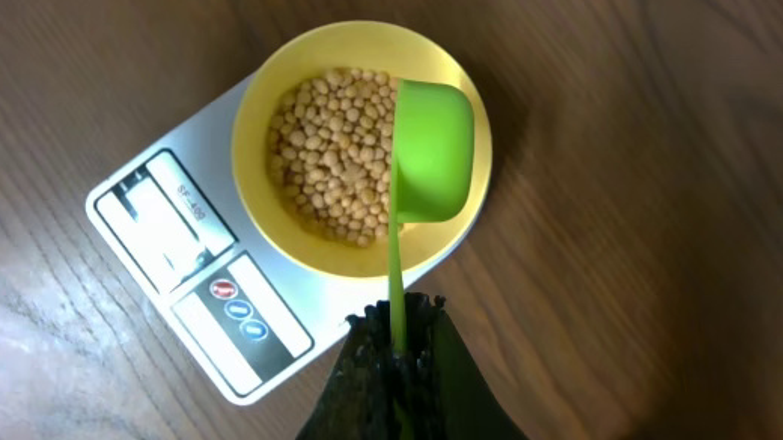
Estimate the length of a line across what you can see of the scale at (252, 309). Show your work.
Physical size ~ 15.2 cm
Opposite edges: (161, 137), (316, 356)
Size in the image = sqrt((316 - 161)**2 + (356 - 137)**2) = 268 px
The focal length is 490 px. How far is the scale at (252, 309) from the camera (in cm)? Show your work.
Depth = focal length * physical size / size in the image = 490 * 15.2 / 268 = 27.8 cm
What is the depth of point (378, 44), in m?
0.241
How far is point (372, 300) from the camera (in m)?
0.282
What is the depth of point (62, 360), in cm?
28.4
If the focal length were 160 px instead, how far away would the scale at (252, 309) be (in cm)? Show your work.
Depth = focal length * physical size / size in the image = 160 * 15.2 / 268 = 9.1 cm
